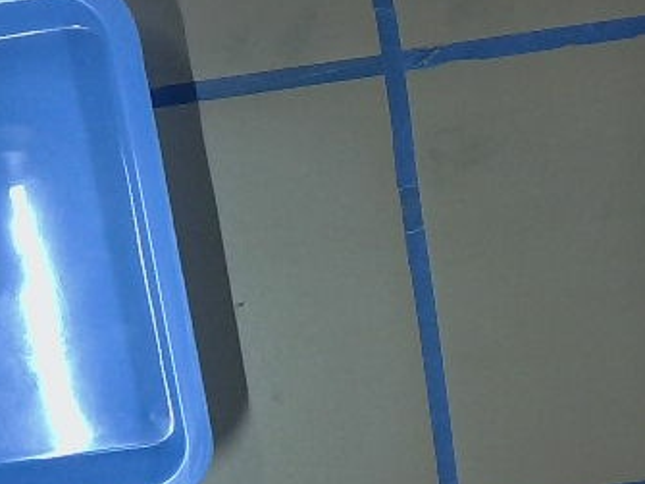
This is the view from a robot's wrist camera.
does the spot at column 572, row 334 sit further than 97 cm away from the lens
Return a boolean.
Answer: False
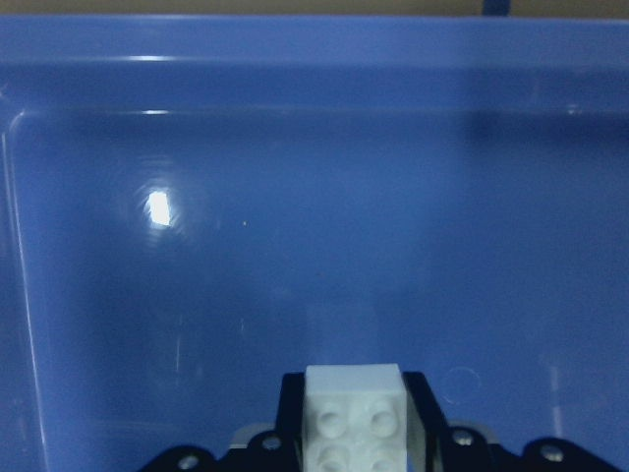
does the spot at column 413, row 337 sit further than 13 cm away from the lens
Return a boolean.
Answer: True
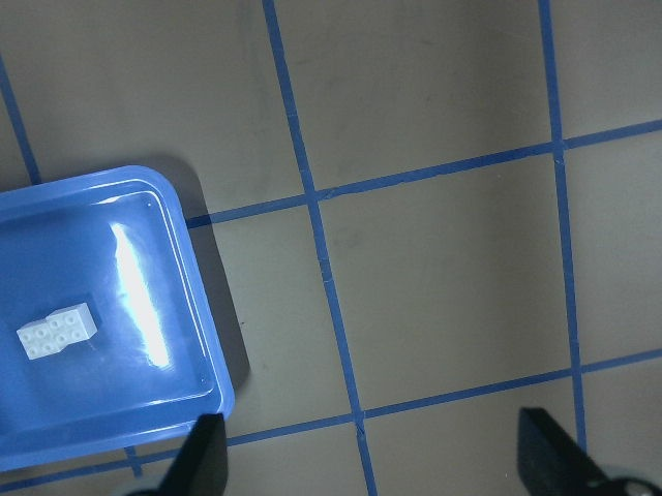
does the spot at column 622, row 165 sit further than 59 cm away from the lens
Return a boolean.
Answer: False
